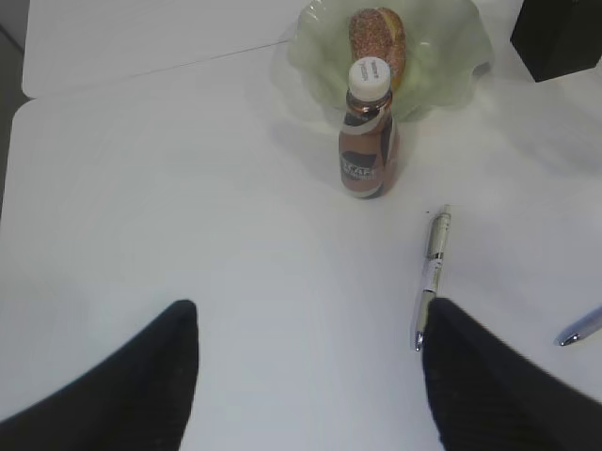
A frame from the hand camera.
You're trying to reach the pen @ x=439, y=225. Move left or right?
right
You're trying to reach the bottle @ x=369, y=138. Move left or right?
right
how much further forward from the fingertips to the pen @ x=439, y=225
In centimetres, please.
31.9 centimetres
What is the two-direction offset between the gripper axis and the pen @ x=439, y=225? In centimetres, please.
13.1 centimetres right; 10.5 centimetres down
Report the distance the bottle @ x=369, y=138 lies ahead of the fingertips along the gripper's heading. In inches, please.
11.5 inches
